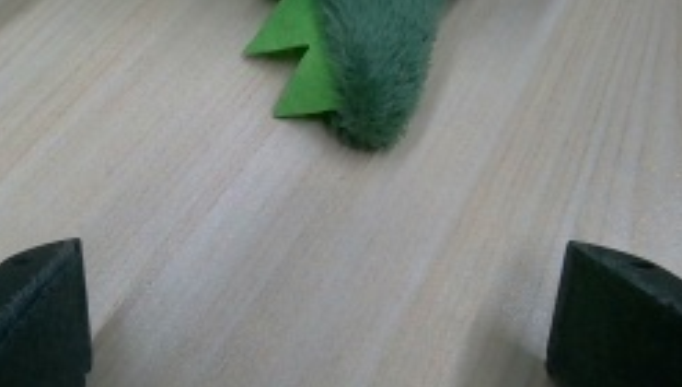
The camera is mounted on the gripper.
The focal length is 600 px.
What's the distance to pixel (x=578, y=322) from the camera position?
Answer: 8.8 cm
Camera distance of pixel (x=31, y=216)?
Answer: 11.0 cm
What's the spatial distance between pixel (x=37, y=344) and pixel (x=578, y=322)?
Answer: 7.3 cm
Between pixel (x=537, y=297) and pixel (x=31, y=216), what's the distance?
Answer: 9.7 cm
